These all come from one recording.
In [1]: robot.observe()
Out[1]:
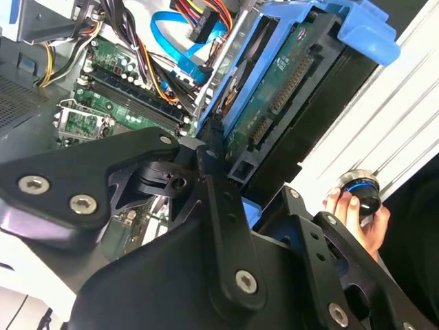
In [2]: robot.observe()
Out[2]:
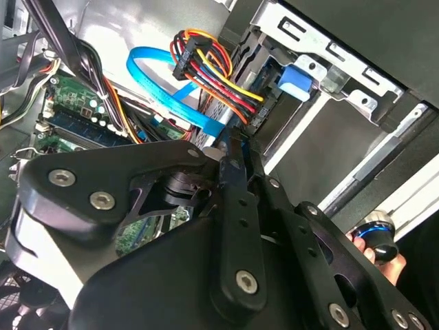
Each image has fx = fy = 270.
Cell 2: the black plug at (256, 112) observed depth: 0.149 m.
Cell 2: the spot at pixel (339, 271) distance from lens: 0.100 m.
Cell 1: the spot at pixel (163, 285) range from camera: 0.061 m.
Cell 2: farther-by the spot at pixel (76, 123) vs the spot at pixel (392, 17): 0.177 m.
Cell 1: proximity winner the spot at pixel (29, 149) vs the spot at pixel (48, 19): The spot at pixel (48, 19).
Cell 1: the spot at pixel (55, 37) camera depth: 0.255 m.
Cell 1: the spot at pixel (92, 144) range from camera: 0.085 m.
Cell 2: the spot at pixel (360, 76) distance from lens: 0.126 m.
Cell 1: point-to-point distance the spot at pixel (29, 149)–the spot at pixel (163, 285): 0.372 m.
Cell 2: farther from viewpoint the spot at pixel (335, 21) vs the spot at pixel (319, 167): The spot at pixel (319, 167).
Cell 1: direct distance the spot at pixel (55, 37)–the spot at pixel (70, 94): 0.152 m.
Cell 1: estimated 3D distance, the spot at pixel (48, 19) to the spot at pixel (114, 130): 0.186 m.
